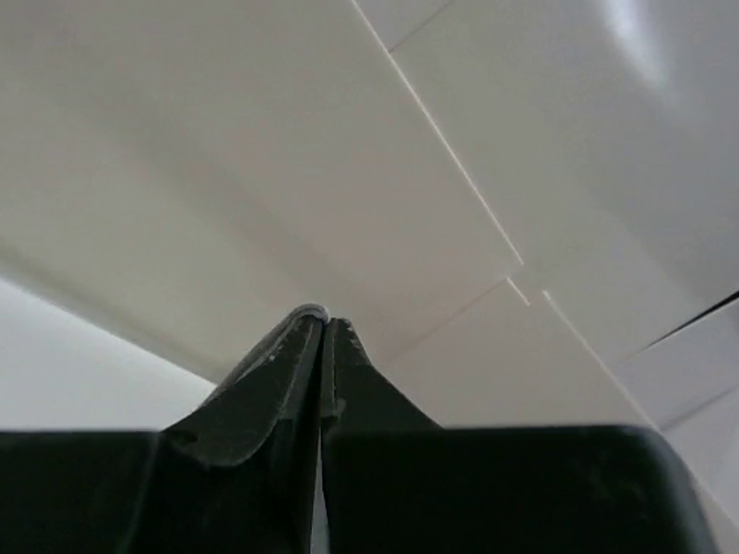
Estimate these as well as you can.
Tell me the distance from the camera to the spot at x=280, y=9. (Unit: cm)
62.0 cm

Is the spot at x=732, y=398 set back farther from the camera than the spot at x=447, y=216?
Yes

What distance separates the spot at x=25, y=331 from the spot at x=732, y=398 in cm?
197.6 cm

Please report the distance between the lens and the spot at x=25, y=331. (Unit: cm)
65.6 cm

